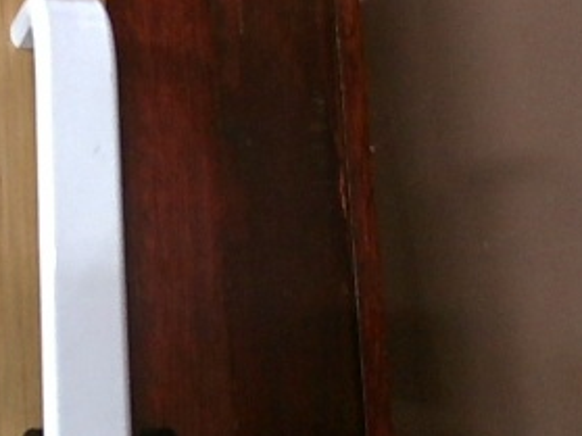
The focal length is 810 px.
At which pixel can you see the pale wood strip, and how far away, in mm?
[9,226], 160 mm

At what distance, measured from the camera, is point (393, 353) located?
1.064 feet

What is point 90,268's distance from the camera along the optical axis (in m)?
0.14

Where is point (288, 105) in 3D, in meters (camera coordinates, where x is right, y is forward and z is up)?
(-0.002, 0.318, 0.044)

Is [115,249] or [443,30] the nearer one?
[115,249]

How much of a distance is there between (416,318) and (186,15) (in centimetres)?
16.3

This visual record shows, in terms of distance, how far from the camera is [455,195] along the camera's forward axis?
0.29 m

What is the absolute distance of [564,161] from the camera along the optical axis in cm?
24.5

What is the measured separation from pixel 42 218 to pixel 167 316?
1.90 inches

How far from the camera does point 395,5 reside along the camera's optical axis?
1.022 ft

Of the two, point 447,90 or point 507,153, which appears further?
point 447,90

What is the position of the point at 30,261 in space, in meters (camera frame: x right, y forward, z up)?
(-0.054, 0.161, -0.009)

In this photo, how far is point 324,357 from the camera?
317 mm

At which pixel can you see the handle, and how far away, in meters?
[86,288], 0.139 meters

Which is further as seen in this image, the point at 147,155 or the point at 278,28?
the point at 278,28

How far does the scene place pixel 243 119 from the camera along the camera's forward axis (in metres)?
0.31

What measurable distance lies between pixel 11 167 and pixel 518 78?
162mm

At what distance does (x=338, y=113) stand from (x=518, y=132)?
86mm

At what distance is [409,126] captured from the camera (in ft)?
1.01
